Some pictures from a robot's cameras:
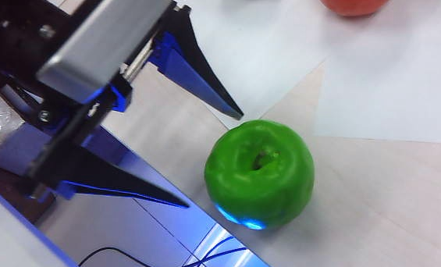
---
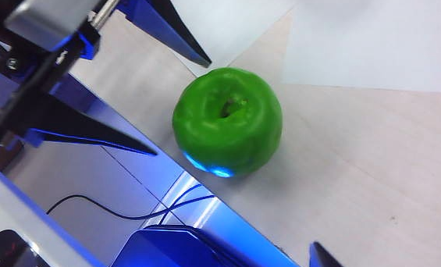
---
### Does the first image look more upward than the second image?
yes

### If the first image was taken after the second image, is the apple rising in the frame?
no

